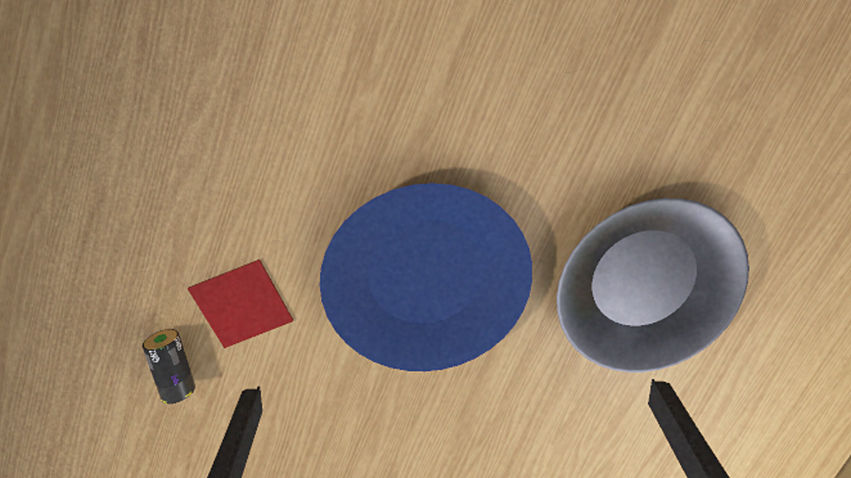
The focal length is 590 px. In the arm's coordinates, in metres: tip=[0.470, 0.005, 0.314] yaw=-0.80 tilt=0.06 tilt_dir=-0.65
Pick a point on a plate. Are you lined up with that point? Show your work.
Plate: pixel (426, 276)
Spot straight below the gripper: (404, 129)
Error right in the picture ≈ 0.016 m
Error up in the picture ≈ -0.119 m
Picture right, in the arm's axes = (cos(yaw), sin(yaw)) = (cos(-0.80), sin(-0.80)) = (0.697, -0.717)
Picture up, in the arm's axes = (-sin(yaw), cos(yaw)) = (0.717, 0.697)
Move = error right * picture right + error up * picture up = 0.016 * (0.697, -0.717) + (-0.119) * (0.717, 0.697) = (-0.074, -0.094) m
New position = tip + move = (0.470, 0.005) + (-0.074, -0.094) = (0.396, -0.089) m
Length of the move = sqrt((-0.074)^2 + (-0.094)^2) = 0.120 m
Lined up (within 0.02 m)? 0.120 >= 0.02, so no
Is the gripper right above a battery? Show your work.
Battery: pixel (169, 366)
Spot straight below the gripper: (404, 129)
Error right in the picture ≈ -0.179 m
Error up in the picture ≈ -0.172 m
Picture right, in the arm's axes = (cos(yaw), sin(yaw)) = (cos(-0.80), sin(-0.80)) = (0.697, -0.717)
Picture up, in the arm's axes = (-sin(yaw), cos(yaw)) = (0.717, 0.697)
Move = error right * picture right + error up * picture up = -0.179 * (0.697, -0.717) + (-0.172) * (0.717, 0.697) = (-0.248, 0.008) m
New position = tip + move = (0.470, 0.005) + (-0.248, 0.008) = (0.222, 0.013) m
Length of the move = sqrt((-0.248)^2 + 0.008^2) = 0.248 m
Lined up (within 0.02 m)? 0.248 >= 0.02, so no
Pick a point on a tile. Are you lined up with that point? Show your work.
Tile: pixel (241, 303)
Spot straight below the gripper: (404, 129)
Error right in the picture ≈ -0.127 m
Error up in the picture ≈ -0.136 m
Picture right, in the arm's axes = (cos(yaw), sin(yaw)) = (cos(-0.80), sin(-0.80)) = (0.697, -0.717)
Picture up, in the arm's axes = (-sin(yaw), cos(yaw)) = (0.717, 0.697)
Move = error right * picture right + error up * picture up = -0.127 * (0.697, -0.717) + (-0.136) * (0.717, 0.697) = (-0.186, -0.004) m
New position = tip + move = (0.470, 0.005) + (-0.186, -0.004) = (0.284, 0.001) m
Length of the move = sqrt((-0.186)^2 + (-0.004)^2) = 0.186 m
Lined up (within 0.02 m)? 0.186 >= 0.02, so no
